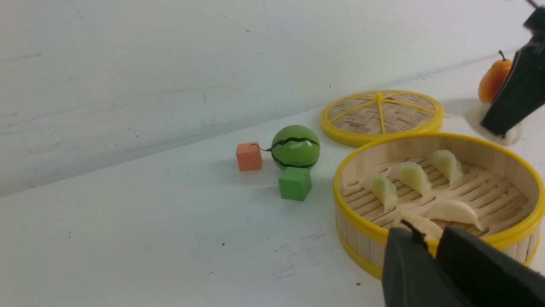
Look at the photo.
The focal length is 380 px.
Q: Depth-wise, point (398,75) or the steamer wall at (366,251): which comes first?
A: The steamer wall at (366,251)
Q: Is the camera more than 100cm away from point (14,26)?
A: No
